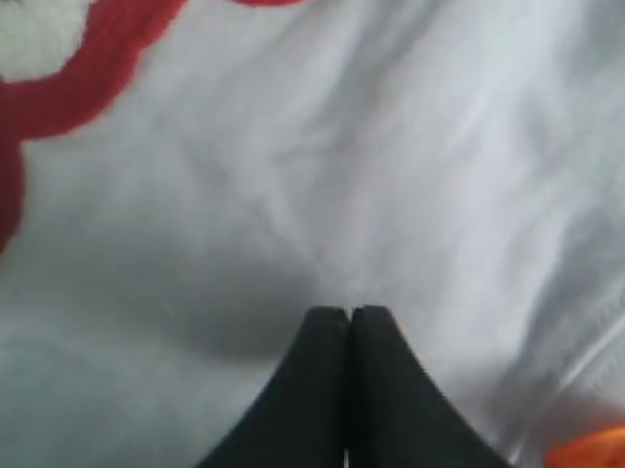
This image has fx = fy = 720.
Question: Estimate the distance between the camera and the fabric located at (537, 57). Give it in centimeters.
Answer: 11.6 centimeters

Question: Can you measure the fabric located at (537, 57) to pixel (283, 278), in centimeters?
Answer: 5.8 centimeters

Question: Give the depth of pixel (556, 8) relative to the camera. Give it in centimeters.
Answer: 11.3 centimeters

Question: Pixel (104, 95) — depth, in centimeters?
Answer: 12.2 centimeters

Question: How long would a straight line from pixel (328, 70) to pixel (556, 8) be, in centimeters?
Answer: 3.9 centimeters

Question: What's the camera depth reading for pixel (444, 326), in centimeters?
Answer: 12.9 centimeters

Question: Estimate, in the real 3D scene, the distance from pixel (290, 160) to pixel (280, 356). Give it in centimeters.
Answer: 3.5 centimeters

